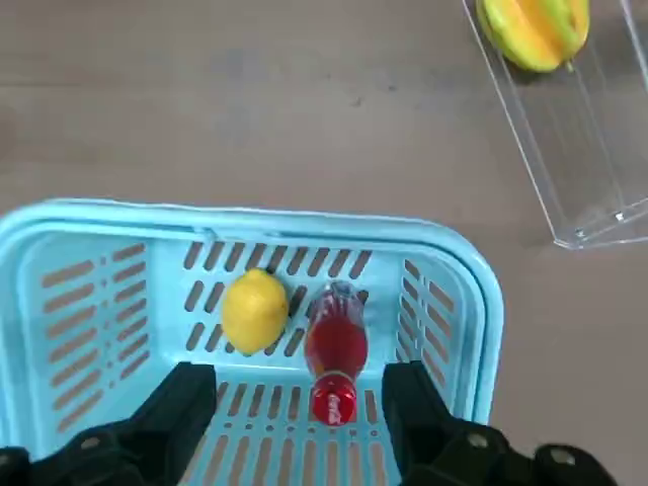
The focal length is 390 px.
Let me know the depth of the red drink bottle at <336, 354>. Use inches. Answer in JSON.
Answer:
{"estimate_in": 10.9}
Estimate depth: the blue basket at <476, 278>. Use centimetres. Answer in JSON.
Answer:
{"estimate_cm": 23.0}
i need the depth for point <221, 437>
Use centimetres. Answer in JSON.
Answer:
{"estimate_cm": 34.8}
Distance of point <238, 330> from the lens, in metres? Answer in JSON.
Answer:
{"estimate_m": 0.368}
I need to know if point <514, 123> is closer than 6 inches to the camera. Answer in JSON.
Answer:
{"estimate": false}
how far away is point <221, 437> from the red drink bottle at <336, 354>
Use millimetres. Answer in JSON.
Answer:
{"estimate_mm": 156}
